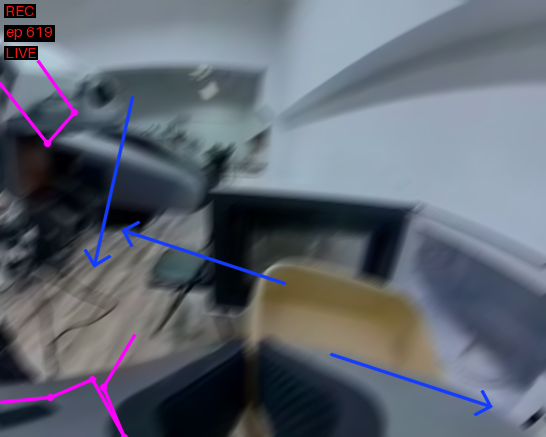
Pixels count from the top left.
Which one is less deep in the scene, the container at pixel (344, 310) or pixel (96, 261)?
the container at pixel (344, 310)

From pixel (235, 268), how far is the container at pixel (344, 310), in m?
0.25 meters

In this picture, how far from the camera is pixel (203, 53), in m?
2.55 meters

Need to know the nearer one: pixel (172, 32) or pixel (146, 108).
pixel (172, 32)

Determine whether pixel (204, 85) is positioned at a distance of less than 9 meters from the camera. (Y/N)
Y

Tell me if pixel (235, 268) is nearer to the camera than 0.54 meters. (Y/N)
Y

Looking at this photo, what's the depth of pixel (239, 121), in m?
4.71 meters

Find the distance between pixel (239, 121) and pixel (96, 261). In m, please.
4.10 meters

